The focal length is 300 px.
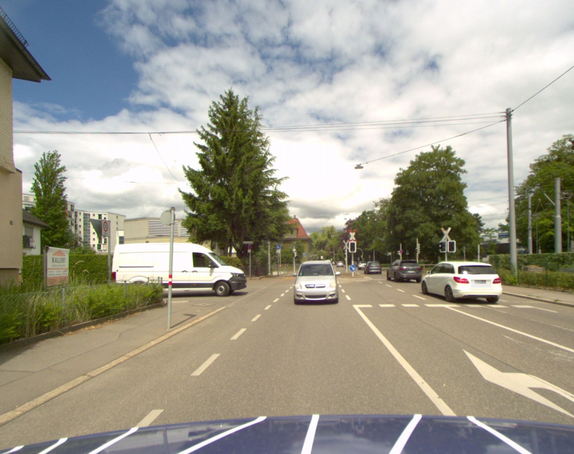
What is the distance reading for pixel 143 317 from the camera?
8.98m

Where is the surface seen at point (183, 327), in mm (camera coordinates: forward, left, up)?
(7909, 2660, -2639)

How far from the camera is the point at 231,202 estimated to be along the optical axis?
948 inches

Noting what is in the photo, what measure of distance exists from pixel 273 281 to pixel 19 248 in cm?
1754

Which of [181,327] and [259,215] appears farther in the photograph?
[259,215]

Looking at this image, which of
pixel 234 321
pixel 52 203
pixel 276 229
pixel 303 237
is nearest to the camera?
pixel 234 321

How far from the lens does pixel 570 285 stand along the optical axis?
12.1 metres

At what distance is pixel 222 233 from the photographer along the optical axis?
25.9 meters

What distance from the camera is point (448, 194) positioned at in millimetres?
39164

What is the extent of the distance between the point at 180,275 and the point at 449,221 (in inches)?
1405

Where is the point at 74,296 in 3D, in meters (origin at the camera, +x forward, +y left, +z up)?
(7.27, 4.79, -1.62)

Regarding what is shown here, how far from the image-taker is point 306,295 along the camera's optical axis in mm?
10448

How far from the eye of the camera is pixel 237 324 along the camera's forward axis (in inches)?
327

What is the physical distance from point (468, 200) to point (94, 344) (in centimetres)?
4582

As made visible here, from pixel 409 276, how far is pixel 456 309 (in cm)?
1016

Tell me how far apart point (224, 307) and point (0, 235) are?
6366mm

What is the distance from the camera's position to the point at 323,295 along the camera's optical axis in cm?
1113

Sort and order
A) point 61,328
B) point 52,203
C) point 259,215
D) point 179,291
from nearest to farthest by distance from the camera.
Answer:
point 61,328, point 179,291, point 259,215, point 52,203

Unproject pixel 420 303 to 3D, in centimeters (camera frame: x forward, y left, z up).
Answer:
(1105, -521, -296)

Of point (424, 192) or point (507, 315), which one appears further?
point (424, 192)

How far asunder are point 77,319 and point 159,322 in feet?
6.20

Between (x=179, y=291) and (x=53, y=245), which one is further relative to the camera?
(x=53, y=245)

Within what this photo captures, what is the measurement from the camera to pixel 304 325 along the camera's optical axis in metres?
7.70
